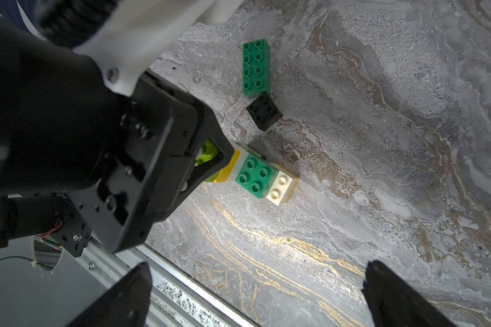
horizontal and vertical TCP correction for the green brick seen at (257,71):
9 mm left; 46 mm up
fingertips to the green brick seen at (257,71) along approach axis:
227 mm
